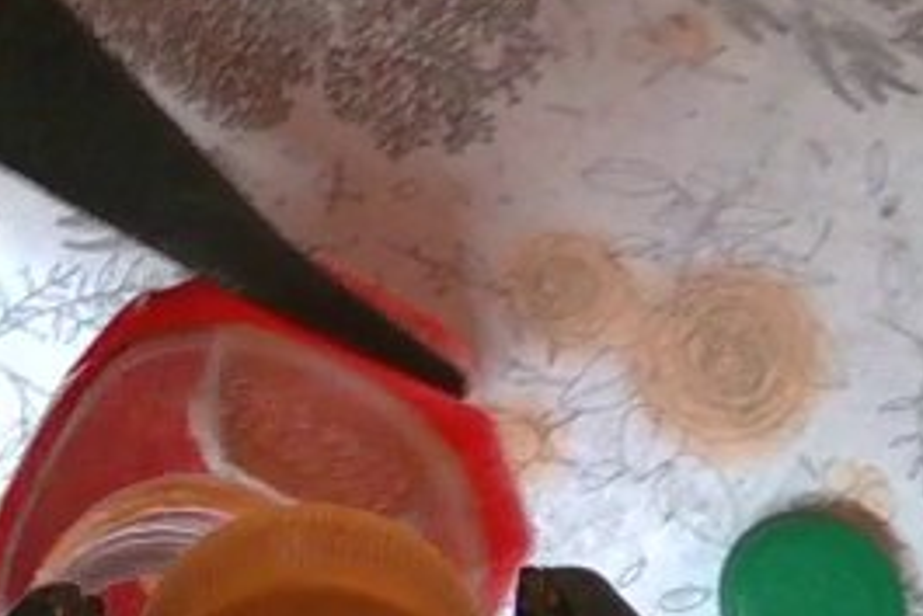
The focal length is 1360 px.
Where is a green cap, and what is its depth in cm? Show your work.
Pixel: (813, 596)
Edges: (722, 600), (903, 600)
Size in pixels = 903 - 722 = 181 px
Actual size ≈ 4.0 cm
Depth = focal length · actual size / size in pixels = 1360 · 4.0 / 181 = 30.1 cm
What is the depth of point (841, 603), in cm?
30.5
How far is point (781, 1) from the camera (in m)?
0.325
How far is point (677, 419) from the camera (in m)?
0.320
